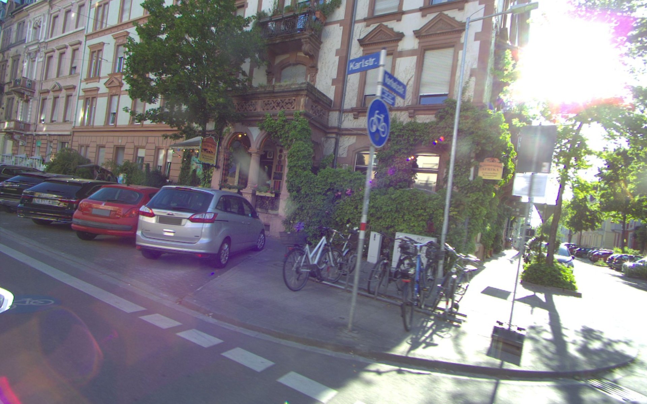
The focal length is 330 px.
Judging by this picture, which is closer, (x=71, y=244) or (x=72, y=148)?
(x=71, y=244)

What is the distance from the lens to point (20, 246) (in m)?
7.04

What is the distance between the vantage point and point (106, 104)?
2380 cm

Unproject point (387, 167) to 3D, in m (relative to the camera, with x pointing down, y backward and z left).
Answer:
(-1.59, -12.51, -2.36)

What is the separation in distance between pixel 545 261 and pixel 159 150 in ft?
68.4

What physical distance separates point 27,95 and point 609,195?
5608cm

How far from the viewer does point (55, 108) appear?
28330 millimetres

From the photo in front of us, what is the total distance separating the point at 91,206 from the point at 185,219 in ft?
10.2

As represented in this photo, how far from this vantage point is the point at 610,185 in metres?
32.8

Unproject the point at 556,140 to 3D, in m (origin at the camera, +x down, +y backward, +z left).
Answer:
(-0.90, -4.42, -3.07)

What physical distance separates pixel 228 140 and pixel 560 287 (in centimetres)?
1315

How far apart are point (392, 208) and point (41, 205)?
31.9 ft

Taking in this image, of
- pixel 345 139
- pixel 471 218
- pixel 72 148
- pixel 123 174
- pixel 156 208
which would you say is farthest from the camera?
pixel 72 148

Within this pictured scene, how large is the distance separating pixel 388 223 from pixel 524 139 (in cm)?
575

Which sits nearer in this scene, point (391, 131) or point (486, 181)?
point (391, 131)

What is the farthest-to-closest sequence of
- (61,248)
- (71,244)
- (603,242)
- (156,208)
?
1. (603,242)
2. (71,244)
3. (61,248)
4. (156,208)

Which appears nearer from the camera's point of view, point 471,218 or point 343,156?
point 471,218

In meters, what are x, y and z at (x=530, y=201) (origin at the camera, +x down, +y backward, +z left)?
(-0.13, -4.50, -2.78)

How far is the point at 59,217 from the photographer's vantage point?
861 centimetres

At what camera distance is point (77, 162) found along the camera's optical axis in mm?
22524

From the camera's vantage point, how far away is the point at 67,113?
89.7 ft

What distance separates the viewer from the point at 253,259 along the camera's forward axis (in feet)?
27.0

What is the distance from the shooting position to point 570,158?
942 centimetres
